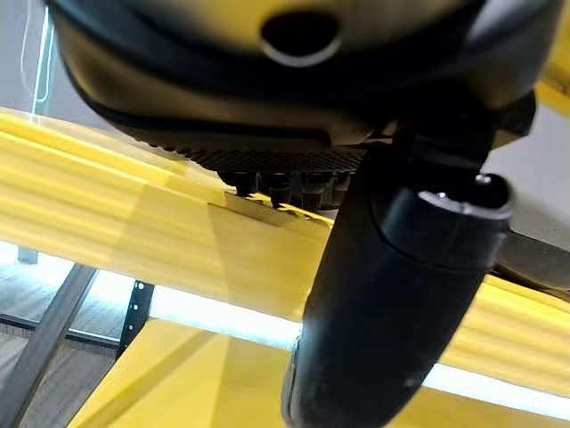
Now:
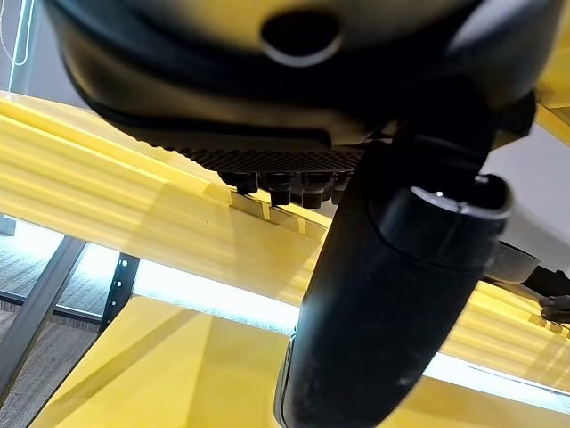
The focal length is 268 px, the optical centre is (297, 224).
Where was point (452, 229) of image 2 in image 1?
on the gripper
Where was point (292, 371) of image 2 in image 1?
on the gripper
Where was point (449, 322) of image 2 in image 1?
on the gripper
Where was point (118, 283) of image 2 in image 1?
[135, 307]
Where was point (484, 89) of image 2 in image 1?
on the gripper
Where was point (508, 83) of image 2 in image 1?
on the gripper
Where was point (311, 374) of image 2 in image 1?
on the gripper
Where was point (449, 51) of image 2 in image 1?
on the gripper
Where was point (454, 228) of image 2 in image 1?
on the gripper
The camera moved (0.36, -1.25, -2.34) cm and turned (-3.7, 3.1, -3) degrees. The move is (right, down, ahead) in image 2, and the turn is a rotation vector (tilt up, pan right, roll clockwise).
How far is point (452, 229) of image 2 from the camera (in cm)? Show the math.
Match in image 1: it moves with the camera, so can't triangulate
Estimated depth ≈ 5.4 cm
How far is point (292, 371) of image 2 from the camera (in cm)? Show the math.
Match in image 1: it moves with the camera, so can't triangulate
Estimated depth ≈ 8.4 cm
